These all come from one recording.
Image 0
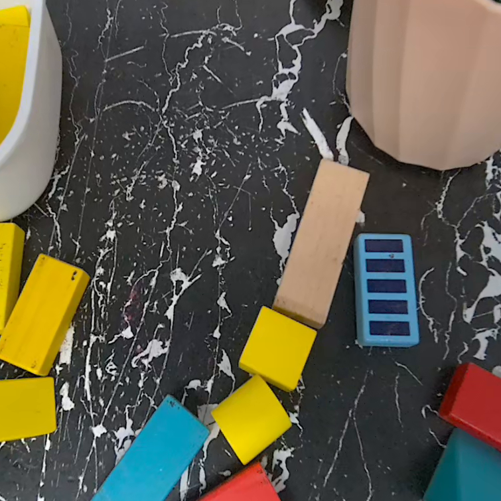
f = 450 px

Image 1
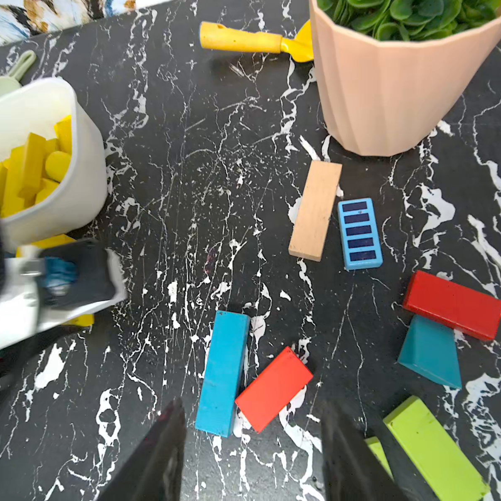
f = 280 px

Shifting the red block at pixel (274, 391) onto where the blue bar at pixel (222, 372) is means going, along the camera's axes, 4.2 cm to the left, 0.9 cm up and 1.2 cm forward.
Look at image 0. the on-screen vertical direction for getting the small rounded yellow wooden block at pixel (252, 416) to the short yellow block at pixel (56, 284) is up
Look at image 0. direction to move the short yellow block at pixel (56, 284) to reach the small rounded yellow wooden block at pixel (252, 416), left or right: right
